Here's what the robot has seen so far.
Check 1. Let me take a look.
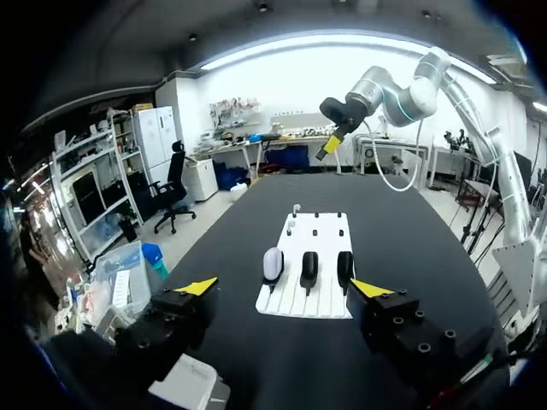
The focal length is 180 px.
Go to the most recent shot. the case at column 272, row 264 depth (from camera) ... 0.27 m
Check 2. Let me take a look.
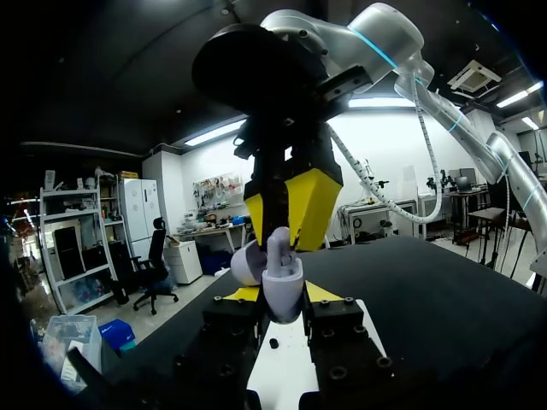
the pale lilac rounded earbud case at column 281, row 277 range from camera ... 0.09 m
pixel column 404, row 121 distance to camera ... 2.62 m
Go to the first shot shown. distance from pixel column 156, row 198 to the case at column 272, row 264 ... 2.52 m
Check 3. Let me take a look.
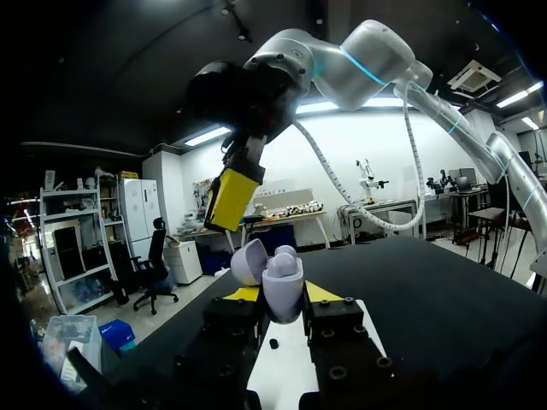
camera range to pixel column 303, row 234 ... 3.06 m
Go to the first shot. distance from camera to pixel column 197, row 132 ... 3.25 m
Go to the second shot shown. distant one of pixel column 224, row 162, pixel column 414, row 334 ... Pixel column 224, row 162
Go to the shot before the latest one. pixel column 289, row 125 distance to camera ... 0.11 m
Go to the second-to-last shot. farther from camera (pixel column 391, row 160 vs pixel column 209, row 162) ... Pixel column 209, row 162
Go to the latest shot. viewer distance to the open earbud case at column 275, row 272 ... 0.09 m
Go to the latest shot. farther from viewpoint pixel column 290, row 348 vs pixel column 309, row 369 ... Pixel column 290, row 348
